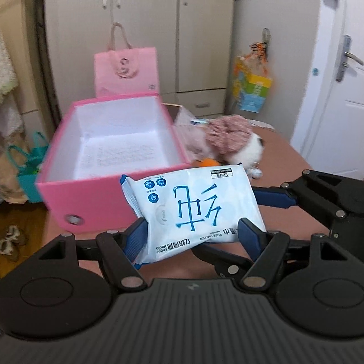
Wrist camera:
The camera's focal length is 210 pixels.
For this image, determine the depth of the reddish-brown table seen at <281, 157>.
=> Roughly 479 mm.
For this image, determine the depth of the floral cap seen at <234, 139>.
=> Roughly 386 mm.
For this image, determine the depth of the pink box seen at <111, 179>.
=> Roughly 241 mm.
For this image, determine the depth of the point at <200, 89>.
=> Roughly 1238 mm.
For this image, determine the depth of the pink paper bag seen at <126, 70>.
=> Roughly 900 mm.
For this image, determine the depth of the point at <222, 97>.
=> Roughly 1338 mm.
